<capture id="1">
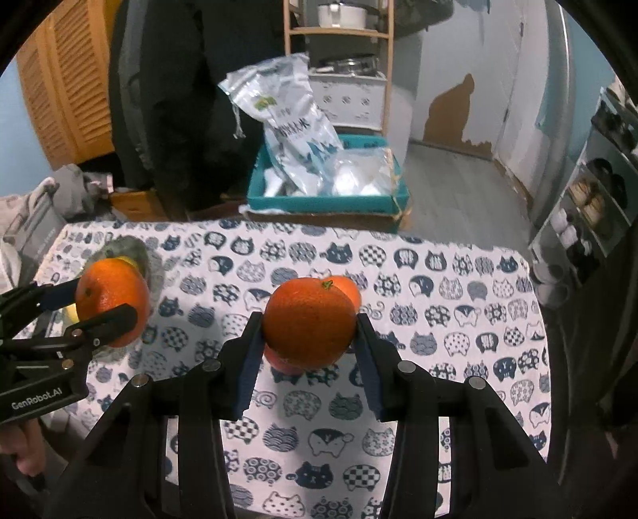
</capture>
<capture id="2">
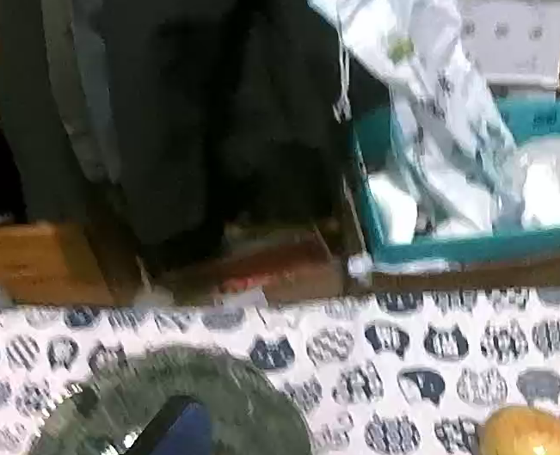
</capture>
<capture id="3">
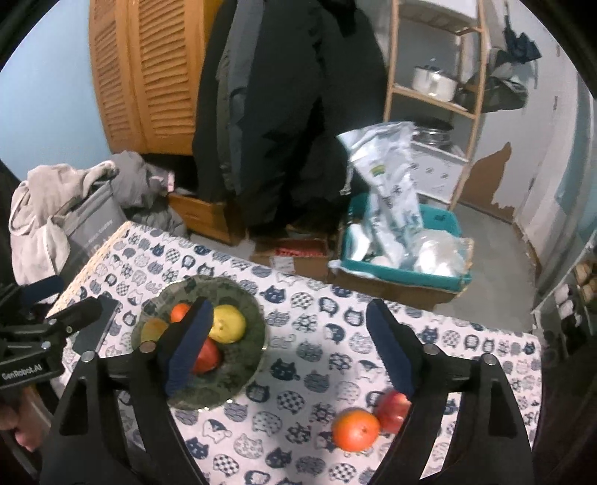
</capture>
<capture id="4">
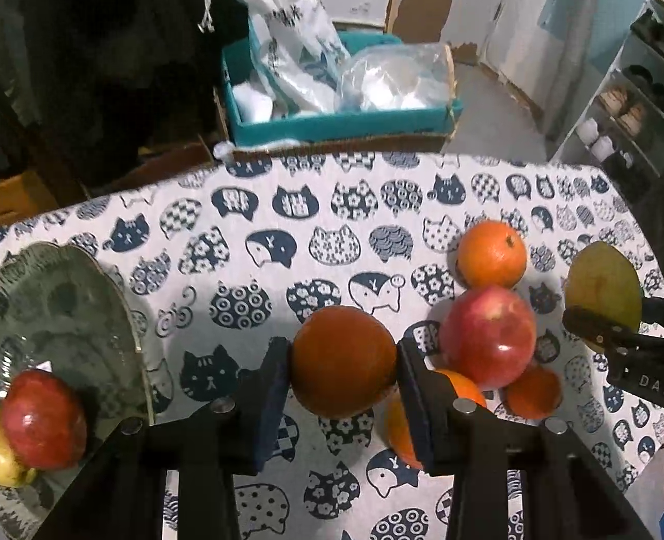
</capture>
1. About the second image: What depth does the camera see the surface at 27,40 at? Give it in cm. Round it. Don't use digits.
Fifty-seven centimetres.
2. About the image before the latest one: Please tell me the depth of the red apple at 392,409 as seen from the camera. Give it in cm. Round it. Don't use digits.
Twenty-two centimetres.
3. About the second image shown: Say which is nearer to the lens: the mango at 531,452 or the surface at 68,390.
The mango at 531,452.
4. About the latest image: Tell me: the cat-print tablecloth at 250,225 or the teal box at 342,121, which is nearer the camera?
The cat-print tablecloth.
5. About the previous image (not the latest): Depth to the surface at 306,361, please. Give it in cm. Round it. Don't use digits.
Thirty-two centimetres.
